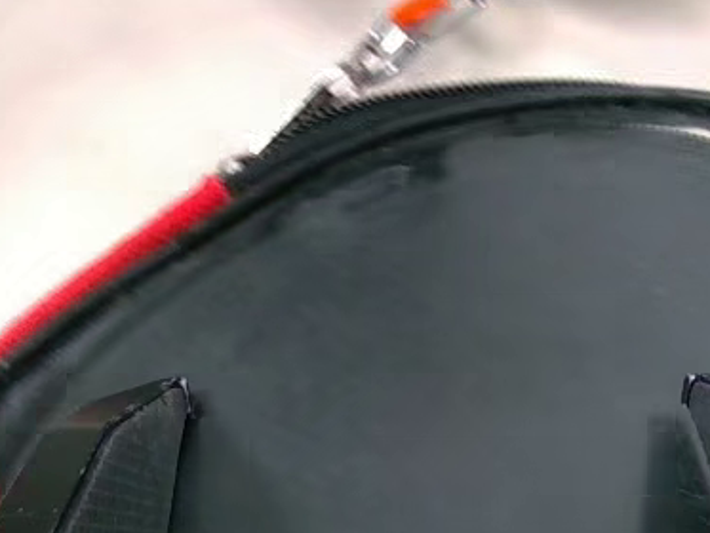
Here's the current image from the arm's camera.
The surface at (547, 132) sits 5.0 inches from the camera.
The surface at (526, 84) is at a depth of 5.0 inches.
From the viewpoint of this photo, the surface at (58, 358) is 4.0 inches away.
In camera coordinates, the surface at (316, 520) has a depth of 3.7 inches.
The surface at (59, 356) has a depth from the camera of 4.0 inches.
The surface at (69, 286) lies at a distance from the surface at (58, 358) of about 0.4 inches.
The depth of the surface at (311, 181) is 4.5 inches.
